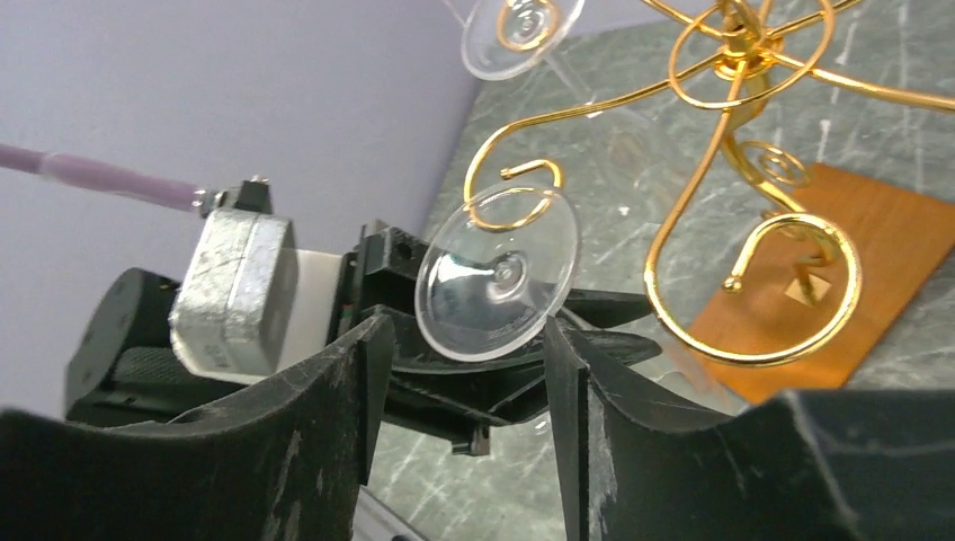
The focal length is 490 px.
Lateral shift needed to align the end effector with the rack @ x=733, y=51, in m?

Right by 0.100 m

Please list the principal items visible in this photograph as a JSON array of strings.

["gold-coloured wire rack", "clear glassware with round bases", "black gripper jaws in the foreground", "second black robotic gripper", "silver and white block-shaped device", "purple cable", "orange-brown board", "grey marbled surface"]

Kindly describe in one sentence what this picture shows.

Black gripper jaws in the foreground and a second black robotic gripper are positioned near clear glassware hanging from a gold-coloured wire rack, which stands above a grey marbled surface with an orange-brown board on it.

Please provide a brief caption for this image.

Robotic grippers beside a gold glassware rack

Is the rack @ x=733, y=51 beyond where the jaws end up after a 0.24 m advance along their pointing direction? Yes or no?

No

